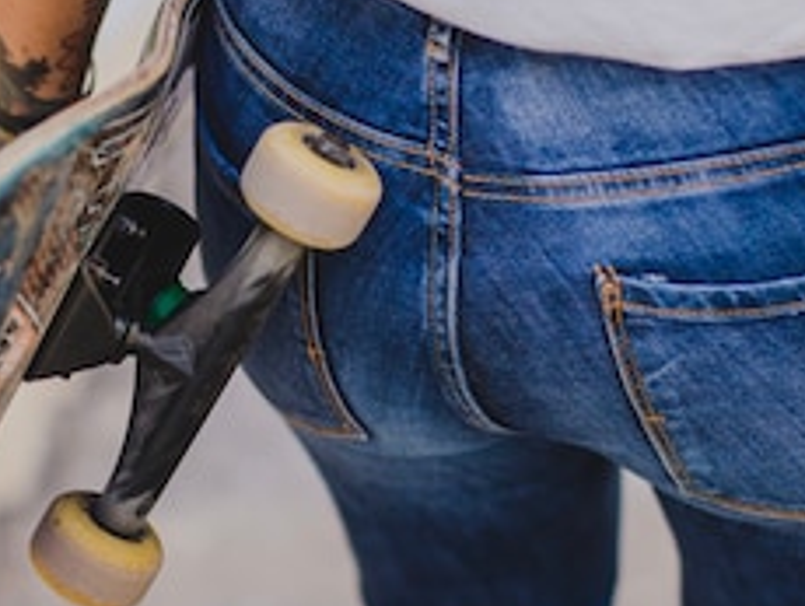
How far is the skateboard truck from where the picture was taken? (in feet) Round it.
5ft
